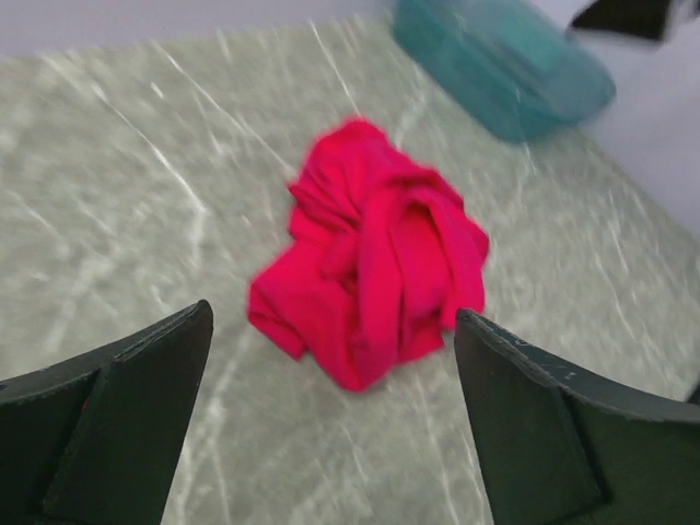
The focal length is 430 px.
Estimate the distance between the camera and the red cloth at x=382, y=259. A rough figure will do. 0.34 m.
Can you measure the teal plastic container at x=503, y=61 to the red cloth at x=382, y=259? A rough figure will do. 0.61 m.
